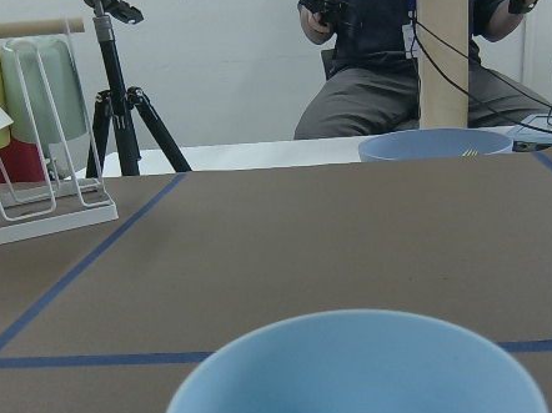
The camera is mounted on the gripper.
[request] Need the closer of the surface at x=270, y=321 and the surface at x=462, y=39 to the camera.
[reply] the surface at x=270, y=321
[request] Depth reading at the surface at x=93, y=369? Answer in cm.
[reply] 30.2cm
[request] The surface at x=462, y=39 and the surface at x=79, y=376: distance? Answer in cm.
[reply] 107.4cm
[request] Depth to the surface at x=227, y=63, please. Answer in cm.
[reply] 248.3cm
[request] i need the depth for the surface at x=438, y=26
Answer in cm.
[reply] 116.3cm
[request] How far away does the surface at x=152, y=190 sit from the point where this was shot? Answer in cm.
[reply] 63.3cm
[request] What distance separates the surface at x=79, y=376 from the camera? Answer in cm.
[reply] 29.7cm
